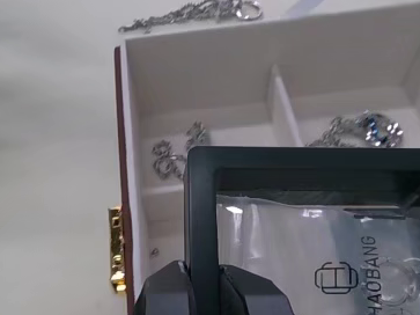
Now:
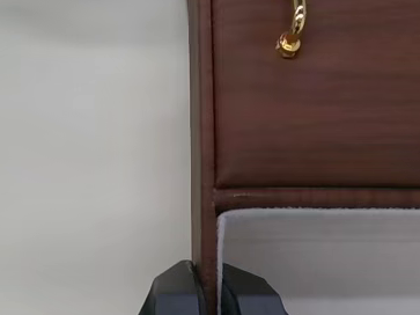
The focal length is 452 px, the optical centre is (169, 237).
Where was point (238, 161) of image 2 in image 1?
moved
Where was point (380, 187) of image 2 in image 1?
out of view
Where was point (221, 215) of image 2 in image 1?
moved
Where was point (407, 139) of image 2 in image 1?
out of view
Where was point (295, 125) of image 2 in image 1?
out of view
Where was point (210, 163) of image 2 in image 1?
moved
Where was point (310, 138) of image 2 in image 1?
out of view
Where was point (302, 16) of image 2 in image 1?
out of view
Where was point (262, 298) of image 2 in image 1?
on the gripper
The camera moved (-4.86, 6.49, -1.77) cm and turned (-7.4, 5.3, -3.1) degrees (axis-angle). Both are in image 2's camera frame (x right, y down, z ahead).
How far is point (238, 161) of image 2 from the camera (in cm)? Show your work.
Match in image 1: it moved, so can't triangulate
Depth by eye ≈ 8.5 cm
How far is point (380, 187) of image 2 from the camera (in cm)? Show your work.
Match in image 1: out of view, so can't triangulate
Depth by eye ≈ 8.6 cm
